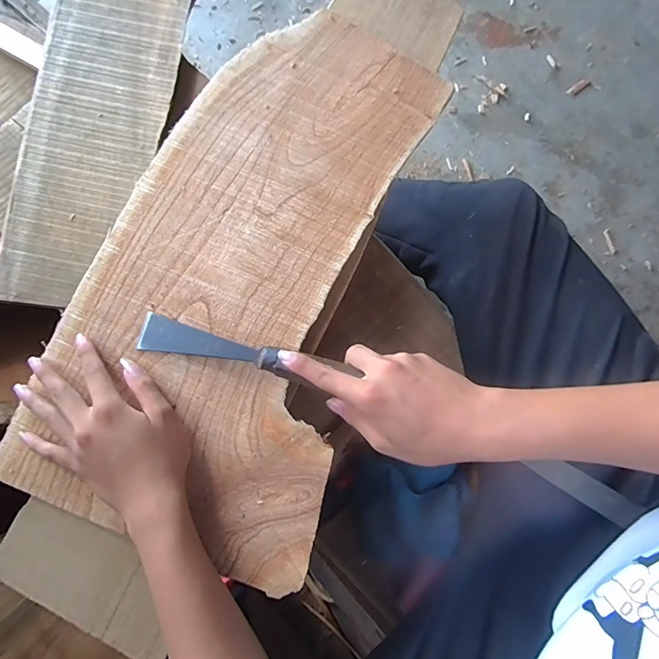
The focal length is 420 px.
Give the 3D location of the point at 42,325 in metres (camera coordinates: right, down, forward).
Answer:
(-0.434, -0.006, 0.612)

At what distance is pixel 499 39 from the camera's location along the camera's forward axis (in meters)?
0.992

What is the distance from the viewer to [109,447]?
325mm

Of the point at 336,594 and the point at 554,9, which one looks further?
the point at 554,9

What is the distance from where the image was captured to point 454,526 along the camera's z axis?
1.445 ft

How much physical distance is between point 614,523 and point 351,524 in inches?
10.31

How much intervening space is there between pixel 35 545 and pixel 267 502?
21.4 centimetres

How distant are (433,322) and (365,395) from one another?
27.2cm

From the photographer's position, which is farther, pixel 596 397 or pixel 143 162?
pixel 143 162

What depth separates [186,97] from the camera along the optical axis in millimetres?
585

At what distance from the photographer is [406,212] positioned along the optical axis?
0.613 meters

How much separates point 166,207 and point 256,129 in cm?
12.0

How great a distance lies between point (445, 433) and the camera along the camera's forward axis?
0.306 metres

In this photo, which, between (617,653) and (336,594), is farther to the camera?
(336,594)

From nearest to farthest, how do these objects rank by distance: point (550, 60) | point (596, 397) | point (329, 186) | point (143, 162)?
point (596, 397)
point (329, 186)
point (143, 162)
point (550, 60)

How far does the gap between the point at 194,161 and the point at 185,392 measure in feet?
0.753

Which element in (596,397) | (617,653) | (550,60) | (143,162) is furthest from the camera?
(550,60)

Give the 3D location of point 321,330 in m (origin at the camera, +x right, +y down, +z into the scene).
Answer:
(-0.008, 0.001, 0.407)

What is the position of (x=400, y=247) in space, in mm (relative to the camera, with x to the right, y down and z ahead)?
(103, -121, 625)

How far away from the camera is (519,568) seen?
37.9 cm

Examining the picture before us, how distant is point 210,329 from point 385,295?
0.826 feet

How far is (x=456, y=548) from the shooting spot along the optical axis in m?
0.433

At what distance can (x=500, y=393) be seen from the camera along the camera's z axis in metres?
0.315
